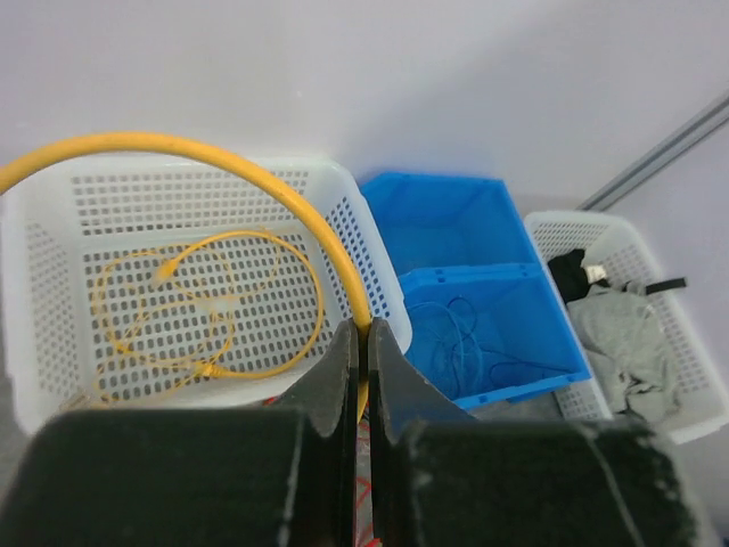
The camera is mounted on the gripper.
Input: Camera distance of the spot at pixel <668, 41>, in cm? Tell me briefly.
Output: Looking through the camera, the spot at pixel <668, 41> is about 50.2 cm away.
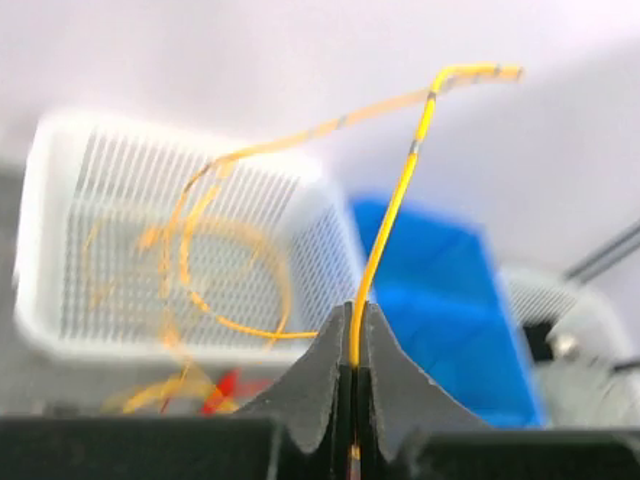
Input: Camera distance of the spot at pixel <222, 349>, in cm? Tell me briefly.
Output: Looking through the camera, the spot at pixel <222, 349> is about 52.7 cm away.
